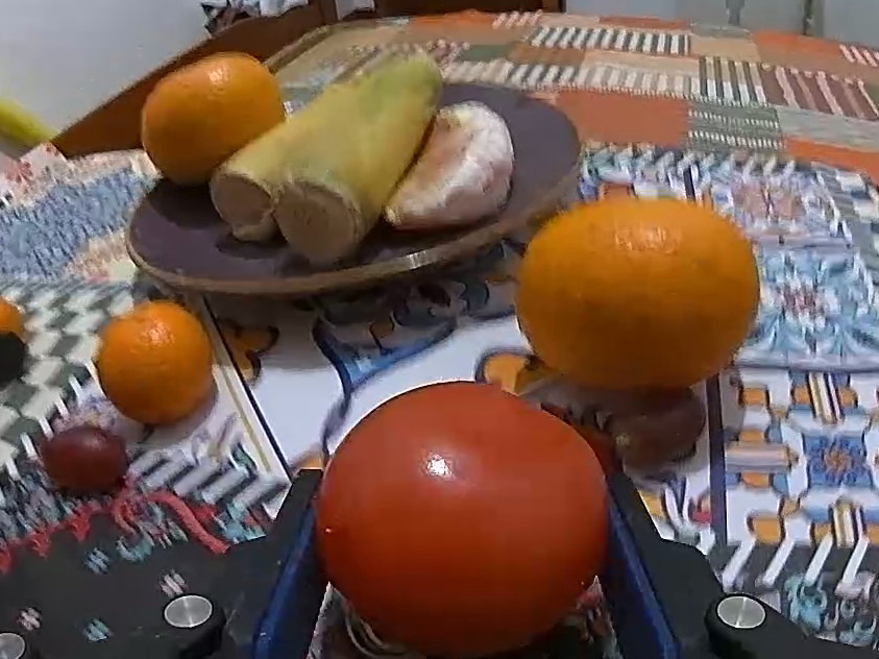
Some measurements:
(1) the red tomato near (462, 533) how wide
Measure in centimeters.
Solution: 4.6 cm
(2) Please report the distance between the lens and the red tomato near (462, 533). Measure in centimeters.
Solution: 9.1 cm
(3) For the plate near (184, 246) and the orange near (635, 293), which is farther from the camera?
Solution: the plate
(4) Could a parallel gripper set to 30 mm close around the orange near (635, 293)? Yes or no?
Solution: no
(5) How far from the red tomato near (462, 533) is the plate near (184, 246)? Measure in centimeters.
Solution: 20.1 cm
